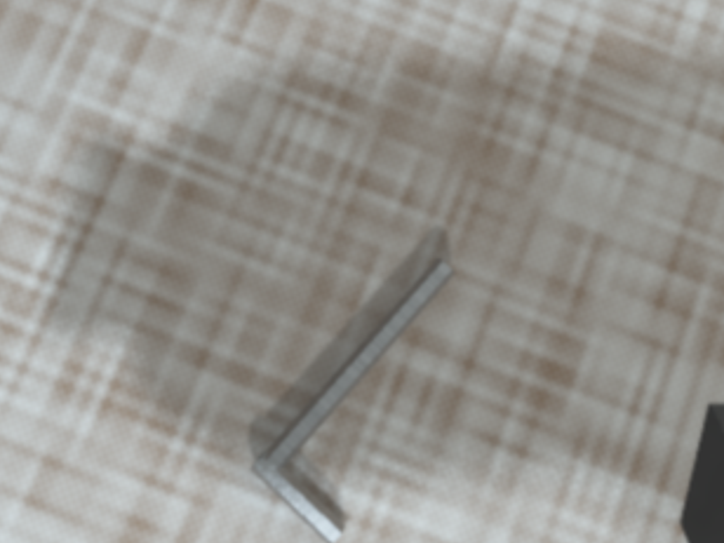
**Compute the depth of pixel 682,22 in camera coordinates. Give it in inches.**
7.8

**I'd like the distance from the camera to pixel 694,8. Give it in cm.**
19.7

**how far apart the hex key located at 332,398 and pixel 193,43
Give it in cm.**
8.6

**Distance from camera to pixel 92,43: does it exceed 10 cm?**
Yes.

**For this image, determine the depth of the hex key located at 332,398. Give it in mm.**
186

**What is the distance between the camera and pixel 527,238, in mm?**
194

